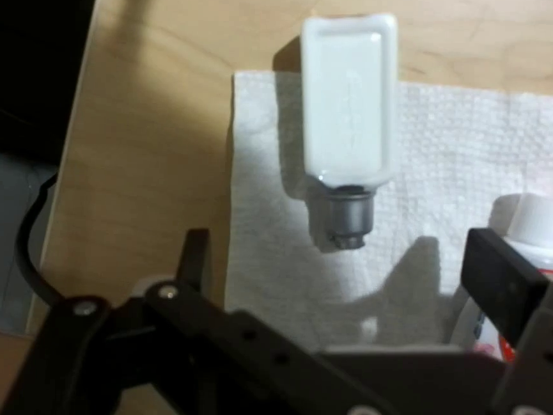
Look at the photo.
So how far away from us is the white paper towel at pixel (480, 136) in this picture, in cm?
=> 17.8 centimetres or so.
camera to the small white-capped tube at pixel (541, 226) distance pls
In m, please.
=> About 0.168 metres from the camera.
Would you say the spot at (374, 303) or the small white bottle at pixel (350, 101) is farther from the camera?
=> My answer is the spot at (374, 303).
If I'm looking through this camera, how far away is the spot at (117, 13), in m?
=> That's 0.173 metres.
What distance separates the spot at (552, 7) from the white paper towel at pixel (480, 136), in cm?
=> About 5.1 centimetres.
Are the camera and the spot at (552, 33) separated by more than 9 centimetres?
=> Yep
